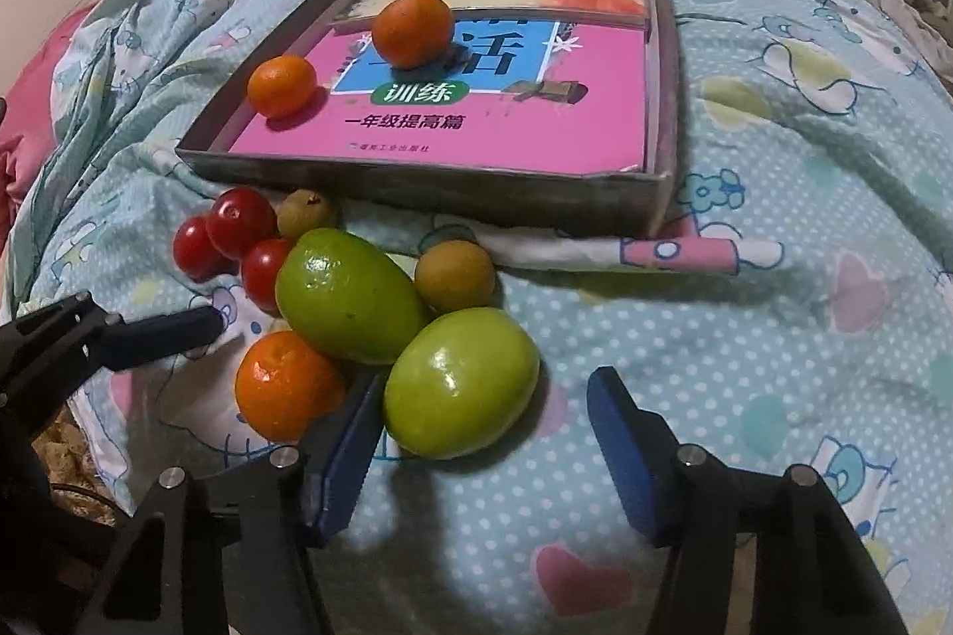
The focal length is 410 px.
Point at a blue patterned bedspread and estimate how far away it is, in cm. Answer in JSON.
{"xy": [827, 303], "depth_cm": 9.9}
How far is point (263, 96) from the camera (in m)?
0.173
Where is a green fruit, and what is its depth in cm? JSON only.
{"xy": [462, 381], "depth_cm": 10.5}
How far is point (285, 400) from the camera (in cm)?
11.2
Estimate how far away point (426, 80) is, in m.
0.185
